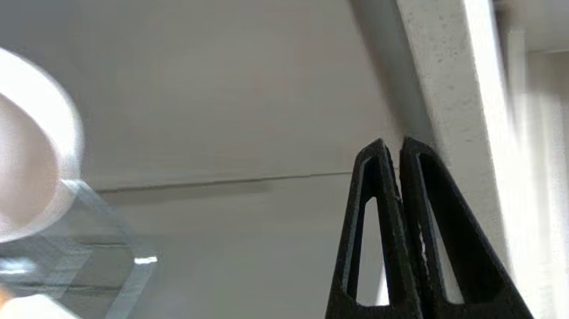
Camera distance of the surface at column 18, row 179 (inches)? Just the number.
12.3

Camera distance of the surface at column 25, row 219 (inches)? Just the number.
12.3

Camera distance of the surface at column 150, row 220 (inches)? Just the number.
19.2

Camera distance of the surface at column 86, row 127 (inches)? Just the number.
19.1

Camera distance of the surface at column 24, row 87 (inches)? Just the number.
11.6

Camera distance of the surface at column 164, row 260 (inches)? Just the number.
17.6

